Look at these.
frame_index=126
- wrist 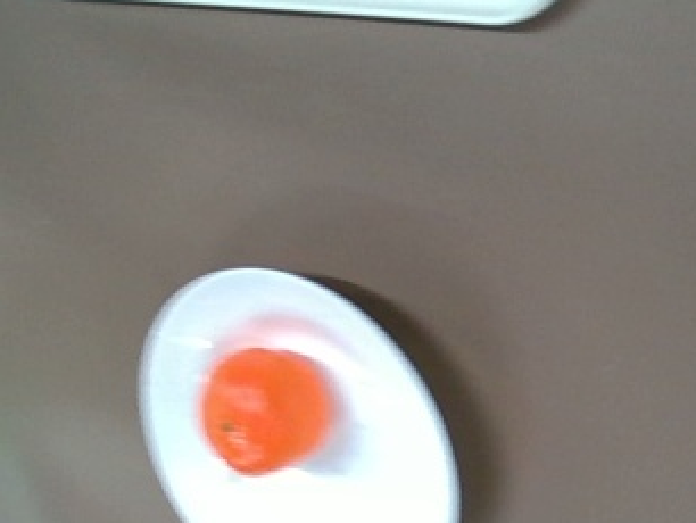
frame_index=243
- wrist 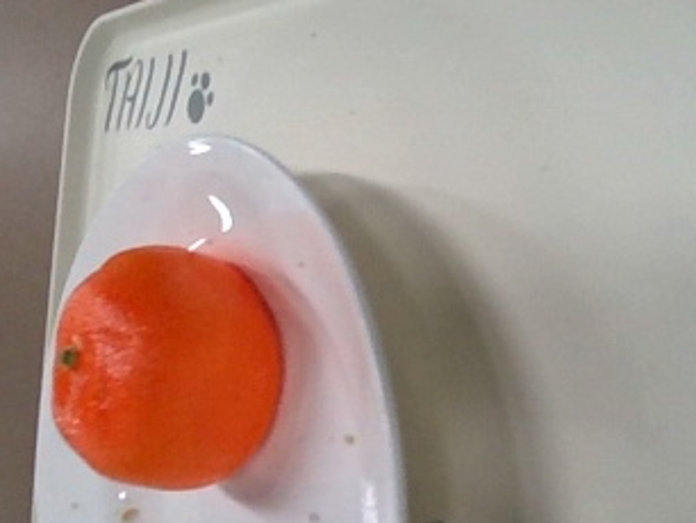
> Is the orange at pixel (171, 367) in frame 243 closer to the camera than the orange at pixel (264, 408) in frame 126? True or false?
true
